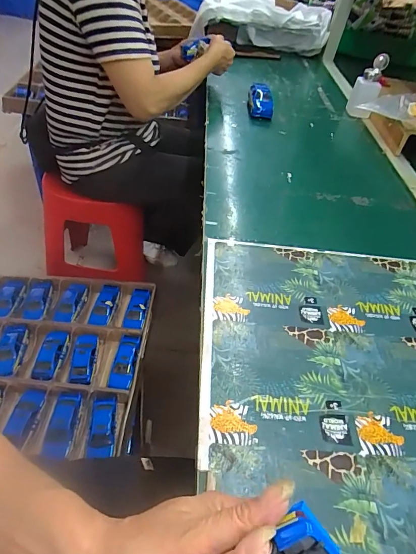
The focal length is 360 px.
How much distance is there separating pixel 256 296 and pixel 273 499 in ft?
0.88

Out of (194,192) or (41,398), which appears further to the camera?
(194,192)

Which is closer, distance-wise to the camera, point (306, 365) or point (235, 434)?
point (235, 434)

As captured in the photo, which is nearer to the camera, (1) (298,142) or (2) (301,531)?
(2) (301,531)

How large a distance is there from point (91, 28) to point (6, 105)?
0.74m

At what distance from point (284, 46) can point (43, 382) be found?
1260 millimetres

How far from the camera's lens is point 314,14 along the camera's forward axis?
1274 millimetres

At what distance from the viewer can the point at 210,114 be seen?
0.86 meters

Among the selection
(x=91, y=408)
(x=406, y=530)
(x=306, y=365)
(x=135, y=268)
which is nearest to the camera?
(x=406, y=530)

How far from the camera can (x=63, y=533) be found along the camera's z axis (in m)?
0.22

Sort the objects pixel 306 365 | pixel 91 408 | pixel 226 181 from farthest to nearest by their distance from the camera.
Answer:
pixel 91 408 > pixel 226 181 > pixel 306 365

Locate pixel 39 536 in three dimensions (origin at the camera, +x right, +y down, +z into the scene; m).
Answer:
(-0.109, 0.167, 0.232)

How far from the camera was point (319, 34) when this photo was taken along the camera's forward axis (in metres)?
1.16

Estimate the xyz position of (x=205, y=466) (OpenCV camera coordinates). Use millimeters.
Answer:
(-2, 167, 315)

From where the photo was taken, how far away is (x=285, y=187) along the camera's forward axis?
25.83 inches

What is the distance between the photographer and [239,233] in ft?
1.78

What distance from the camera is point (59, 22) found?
28.74 inches

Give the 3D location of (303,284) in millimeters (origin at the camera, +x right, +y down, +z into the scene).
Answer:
(128, 10, 482)

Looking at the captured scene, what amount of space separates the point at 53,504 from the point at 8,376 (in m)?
0.59

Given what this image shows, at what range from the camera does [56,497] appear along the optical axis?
9.69 inches

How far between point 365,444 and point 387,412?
4.6 cm

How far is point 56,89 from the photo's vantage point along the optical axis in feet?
2.67

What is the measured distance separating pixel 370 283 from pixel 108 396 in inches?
21.05
